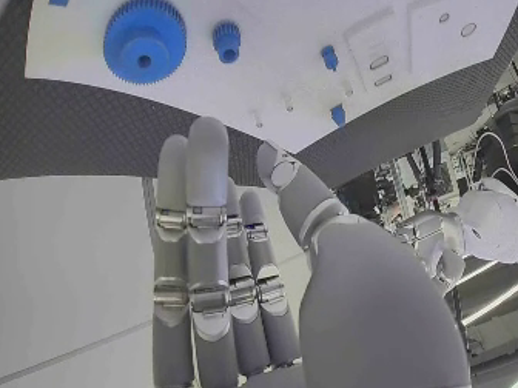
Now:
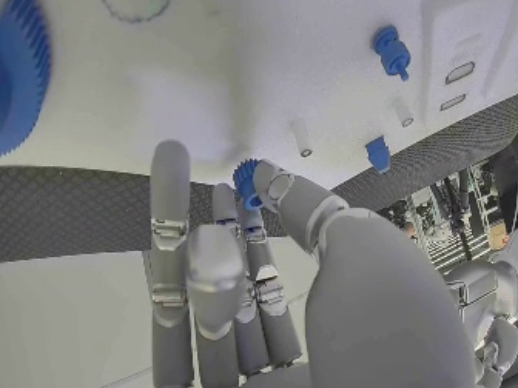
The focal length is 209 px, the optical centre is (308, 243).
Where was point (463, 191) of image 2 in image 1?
[437, 163]
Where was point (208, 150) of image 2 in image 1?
[238, 104]
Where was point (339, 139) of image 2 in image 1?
[311, 104]
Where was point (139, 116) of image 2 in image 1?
[211, 82]
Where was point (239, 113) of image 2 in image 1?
[256, 86]
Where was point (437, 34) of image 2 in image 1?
[354, 46]
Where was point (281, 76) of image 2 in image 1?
[277, 70]
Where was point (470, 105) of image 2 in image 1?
[403, 82]
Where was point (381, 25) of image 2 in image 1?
[323, 45]
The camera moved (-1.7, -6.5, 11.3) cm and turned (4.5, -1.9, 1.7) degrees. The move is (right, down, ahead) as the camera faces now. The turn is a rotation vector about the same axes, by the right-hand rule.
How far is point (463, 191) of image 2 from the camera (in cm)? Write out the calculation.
Match in image 1: (437, 163)
Lens distortion: too large to triangulate
Estimated depth ≈ 58.0 cm
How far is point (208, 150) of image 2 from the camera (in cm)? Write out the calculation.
Match in image 1: (238, 104)
Lens distortion: too large to triangulate
Estimated depth ≈ 11.5 cm
